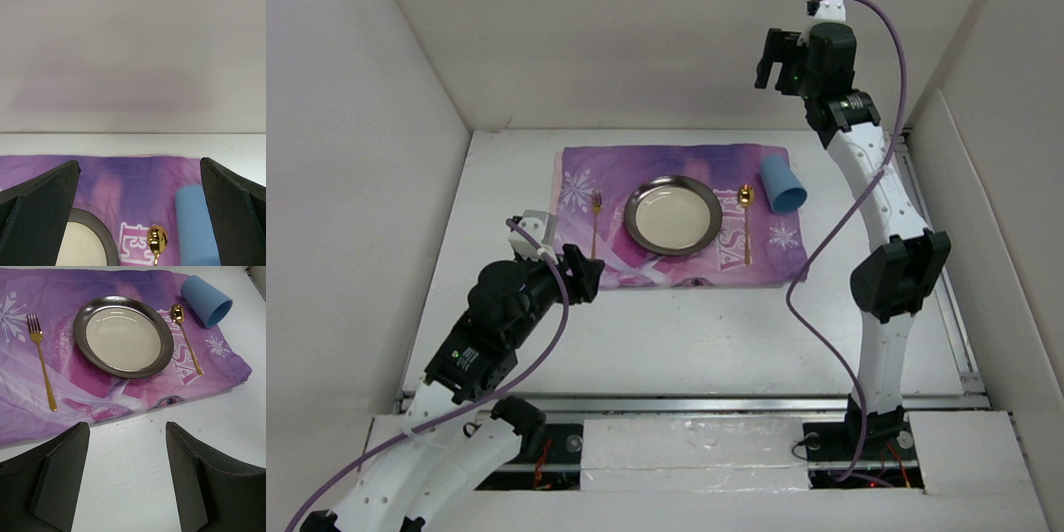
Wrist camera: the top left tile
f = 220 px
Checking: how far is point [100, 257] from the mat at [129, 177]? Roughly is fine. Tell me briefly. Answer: Straight-line distance, point [100, 257] to the mat at [129, 177]: 16 cm.
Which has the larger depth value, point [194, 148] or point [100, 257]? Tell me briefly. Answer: Of point [194, 148] and point [100, 257], the more remote from the camera is point [194, 148].
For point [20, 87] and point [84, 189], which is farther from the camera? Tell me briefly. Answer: When point [20, 87] and point [84, 189] are compared by camera distance, the farther is point [84, 189].
